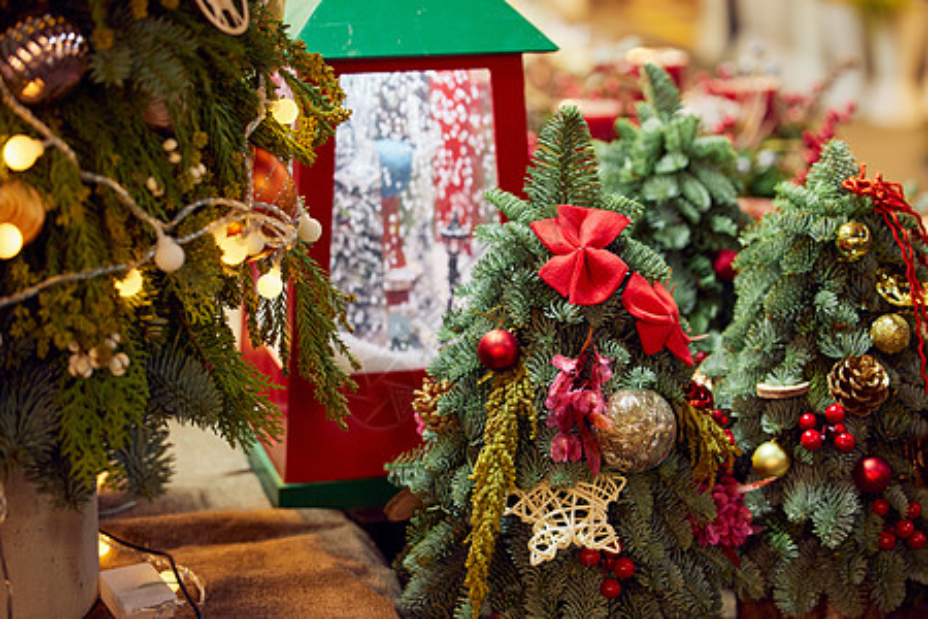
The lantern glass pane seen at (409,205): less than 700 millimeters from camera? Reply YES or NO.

NO

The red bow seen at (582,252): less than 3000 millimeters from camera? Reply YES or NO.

YES

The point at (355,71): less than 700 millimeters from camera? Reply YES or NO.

NO

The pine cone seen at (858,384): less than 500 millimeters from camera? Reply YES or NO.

NO

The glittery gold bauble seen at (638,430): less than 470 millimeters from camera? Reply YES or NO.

NO

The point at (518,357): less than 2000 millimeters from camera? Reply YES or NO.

YES

